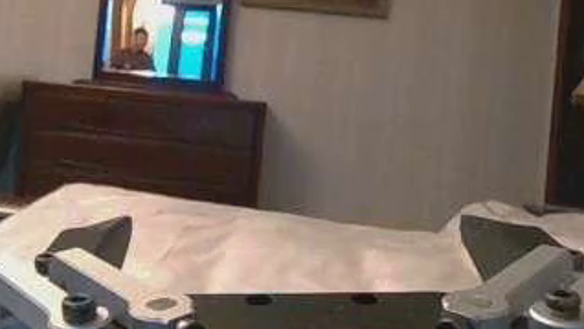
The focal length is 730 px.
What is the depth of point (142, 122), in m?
3.367
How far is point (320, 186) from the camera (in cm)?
385.9
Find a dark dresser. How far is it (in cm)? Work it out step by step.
Location: (191, 146)
Edges: (23, 139), (259, 152)
Apparent size = √((259 - 23)² + (152 - 139)²) = 236 px
Real size ≈ 109.9 cm
Distance from the camera = focal length · real size / apparent size = 730 · 109.9 / 236 = 339.9 cm
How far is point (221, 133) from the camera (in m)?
3.371
